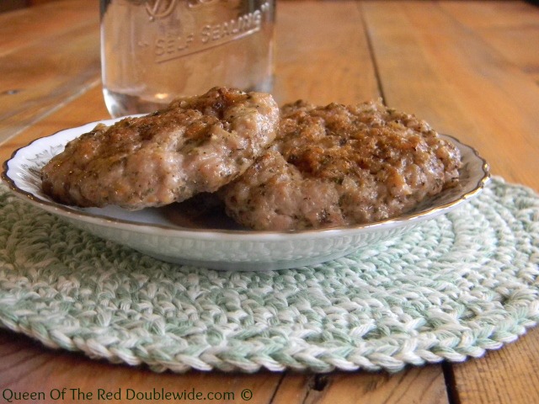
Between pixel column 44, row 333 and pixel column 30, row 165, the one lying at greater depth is pixel column 30, row 165.
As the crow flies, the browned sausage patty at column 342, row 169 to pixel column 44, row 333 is 0.108 meters.
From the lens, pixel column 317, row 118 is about 0.349 meters away.
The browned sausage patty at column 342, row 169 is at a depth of 0.316 meters.
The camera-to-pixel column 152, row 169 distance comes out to 0.293 meters.
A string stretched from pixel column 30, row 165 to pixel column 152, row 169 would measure 0.063 meters.
